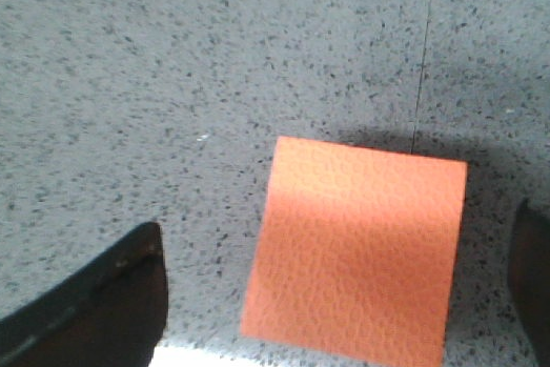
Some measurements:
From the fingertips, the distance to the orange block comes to 0.04 m.
